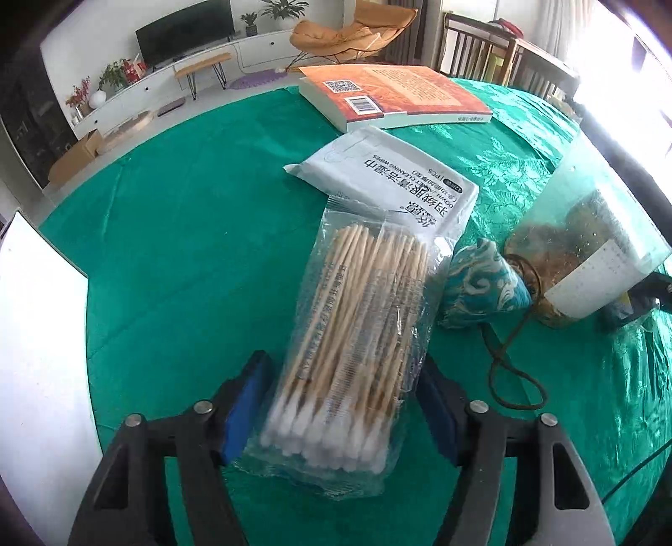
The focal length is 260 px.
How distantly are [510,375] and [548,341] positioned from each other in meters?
0.041

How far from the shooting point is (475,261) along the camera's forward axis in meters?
0.107

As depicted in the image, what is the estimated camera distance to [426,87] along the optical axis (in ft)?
0.732

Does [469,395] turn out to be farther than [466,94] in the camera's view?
No

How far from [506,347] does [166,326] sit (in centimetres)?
19.2

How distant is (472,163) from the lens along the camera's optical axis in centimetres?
18.7

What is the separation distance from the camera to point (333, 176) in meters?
0.151

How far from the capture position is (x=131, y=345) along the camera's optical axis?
11.8cm

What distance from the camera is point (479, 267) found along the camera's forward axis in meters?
0.104

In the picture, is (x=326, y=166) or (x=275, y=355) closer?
(x=275, y=355)

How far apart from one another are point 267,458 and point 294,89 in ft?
1.212

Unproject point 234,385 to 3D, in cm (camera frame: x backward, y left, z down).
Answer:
(-8.0, 3.6, 3.3)

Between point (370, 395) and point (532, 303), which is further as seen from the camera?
point (532, 303)

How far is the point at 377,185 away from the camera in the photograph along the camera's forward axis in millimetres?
145

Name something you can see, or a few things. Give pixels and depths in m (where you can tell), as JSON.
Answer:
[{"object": "brown cord", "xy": [515, 373]}, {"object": "blue patterned fabric pouch", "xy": [479, 282], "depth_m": 0.104}, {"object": "white board", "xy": [38, 336]}, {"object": "orange book", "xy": [395, 93], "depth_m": 0.208}, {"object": "green tablecloth", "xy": [189, 252], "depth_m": 0.145}]

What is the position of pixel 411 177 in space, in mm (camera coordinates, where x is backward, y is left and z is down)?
(-149, -46, -71)

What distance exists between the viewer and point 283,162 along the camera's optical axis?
181mm

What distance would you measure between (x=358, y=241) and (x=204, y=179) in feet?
0.491
